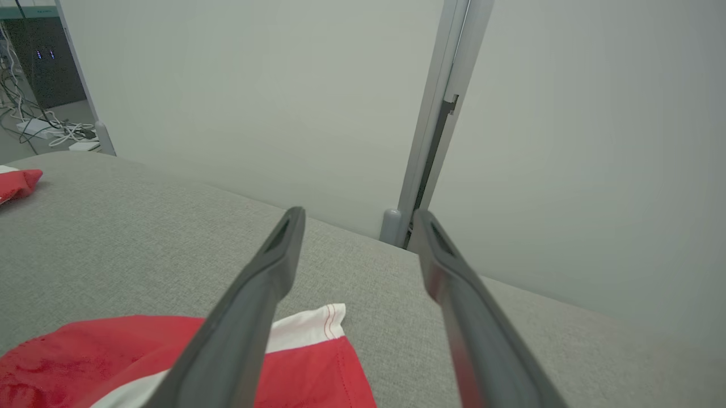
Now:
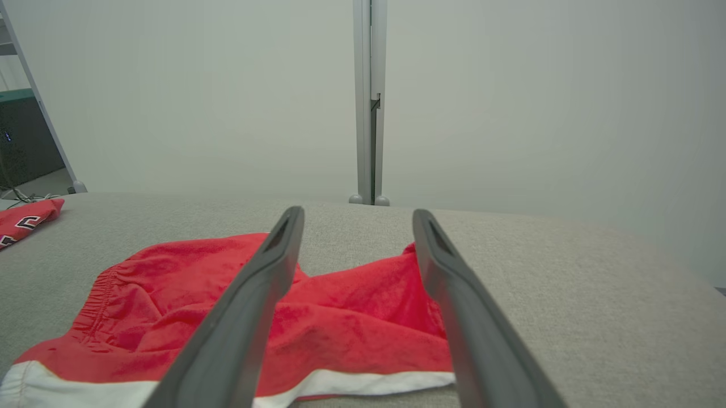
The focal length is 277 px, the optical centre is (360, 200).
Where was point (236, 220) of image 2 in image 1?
[232, 260]
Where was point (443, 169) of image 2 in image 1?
[513, 208]
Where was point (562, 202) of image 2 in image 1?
[654, 284]
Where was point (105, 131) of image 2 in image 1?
[128, 73]
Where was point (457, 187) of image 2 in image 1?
[524, 233]
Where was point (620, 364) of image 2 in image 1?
out of view
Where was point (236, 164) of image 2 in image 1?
[263, 141]
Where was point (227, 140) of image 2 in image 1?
[256, 113]
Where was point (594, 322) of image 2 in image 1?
out of view
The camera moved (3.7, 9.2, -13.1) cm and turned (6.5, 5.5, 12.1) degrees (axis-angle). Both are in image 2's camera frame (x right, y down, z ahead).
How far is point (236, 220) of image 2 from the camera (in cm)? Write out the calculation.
In image 1: (232, 260)
Lens distortion: small
Corrected for the turn = (232, 260) rotated by (-6.5, -5.5, -12.1) degrees = (213, 329)
Parallax in y = 329 - 220 = 109 px
Pixels from centre = 329 - 200 = 129 px
Depth = (focal length * move down - pixels from centre * move ahead) / parallax = (277 * 9.2 - 129 * (-13.1)) / 109 = (2548.4 - (-1689.9)) / 109 = 4238.3 / 109 = 38.9 cm
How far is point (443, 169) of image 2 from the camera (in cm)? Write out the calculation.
In image 1: (513, 208)
Lens distortion: small
Corrected for the turn = (513, 208) rotated by (-6.5, -5.5, -12.1) degrees = (482, 210)
Parallax in y = 210 - 169 = 41 px
Pixels from centre = 210 - 200 = 10 px
Depth = (focal length * move down - pixels from centre * move ahead) / parallax = (277 * 9.2 - 10 * (-13.1)) / 41 = (2548.4 - (-131)) / 41 = 2679.4 / 41 = 65.4 cm
